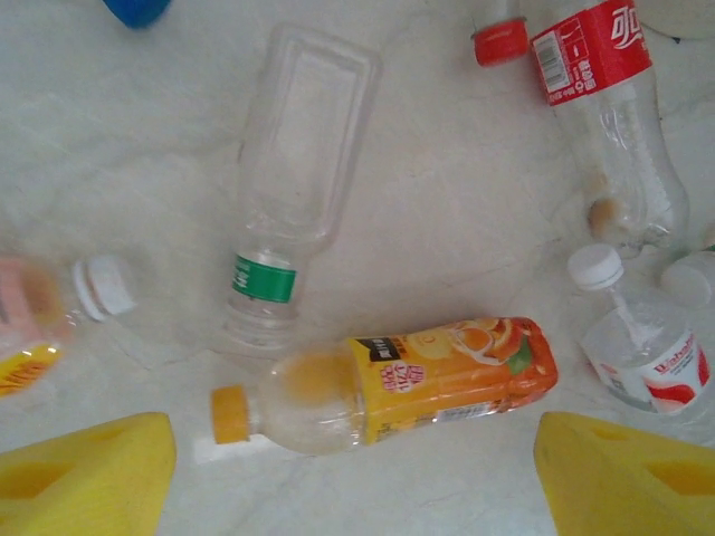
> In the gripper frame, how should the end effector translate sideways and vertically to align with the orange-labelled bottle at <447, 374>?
right by 5.4 cm, down by 9.0 cm
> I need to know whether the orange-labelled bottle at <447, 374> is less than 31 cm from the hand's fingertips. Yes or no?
yes
